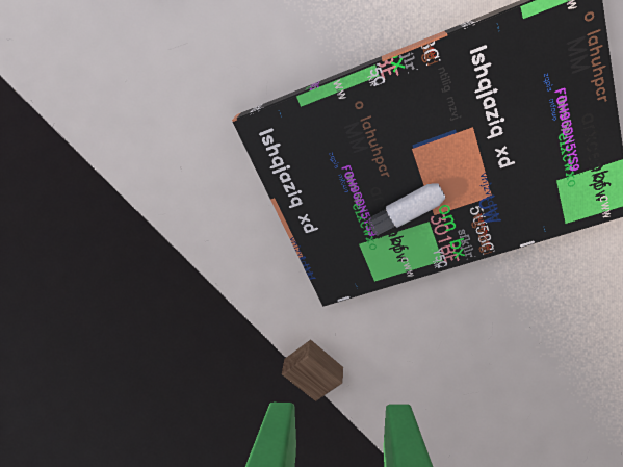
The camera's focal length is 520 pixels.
Estimate the left/right move needed to align the gripper with pixel <429, 288>. -> right by 0.068 metres
With 0.2 metres more along my pointing direction, would I still be short of the book at <457, 128>? -> yep
How far left or right of the fingertips is the plug at <407, 208>? -> right by 0.043 metres
How far left or right should I steer the arm to line up with the block at <313, 370>? -> left by 0.022 metres
What is the depth gap between the gripper fingertips and the plug at <407, 208>, along the approach direction only? -> 0.230 metres
The block at <313, 370>: how far in front of the fingers, along the direction the hand points? -> 0.241 metres
